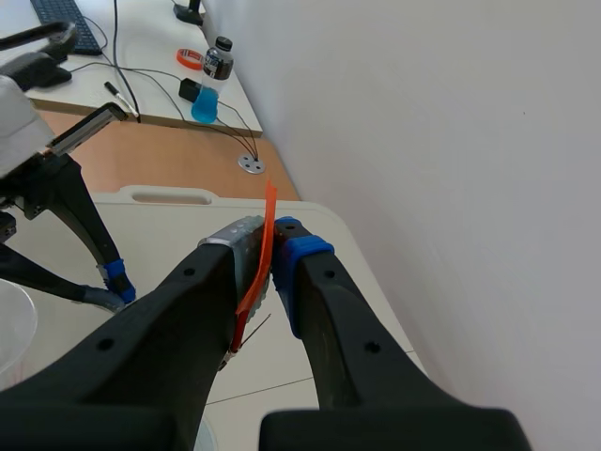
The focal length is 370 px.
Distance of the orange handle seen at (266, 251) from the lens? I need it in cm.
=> Depth: 11.8cm.
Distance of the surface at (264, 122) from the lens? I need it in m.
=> About 1.114m.
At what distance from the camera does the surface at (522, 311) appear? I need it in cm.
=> Approximately 51.1cm.
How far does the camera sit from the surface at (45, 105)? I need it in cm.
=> 79.9cm or so.
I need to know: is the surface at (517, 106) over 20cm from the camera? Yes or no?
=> Yes
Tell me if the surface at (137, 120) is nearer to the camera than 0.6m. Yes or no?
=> No
